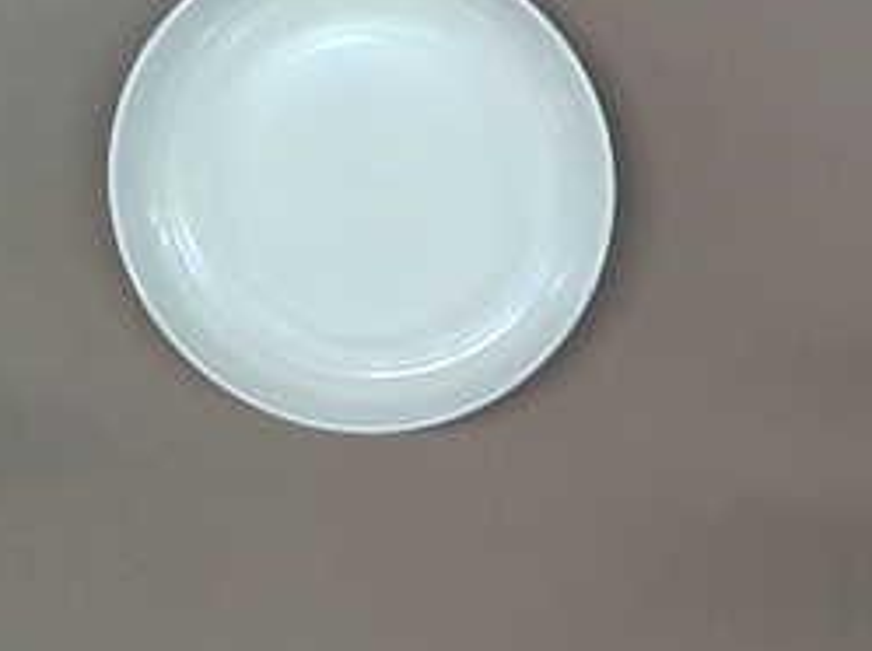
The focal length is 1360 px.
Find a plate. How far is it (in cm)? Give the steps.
Pixel: (365, 187)
Edge pixels: (110, 183), (614, 183)
Size in the image = 614 − 110 = 504 px
True size ≈ 20.0 cm
Distance from the camera = focal length × true size / size in the image = 1360 × 20.0 / 504 = 54.0 cm
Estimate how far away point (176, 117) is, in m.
0.54
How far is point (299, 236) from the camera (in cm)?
55.8
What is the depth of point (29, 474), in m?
0.58
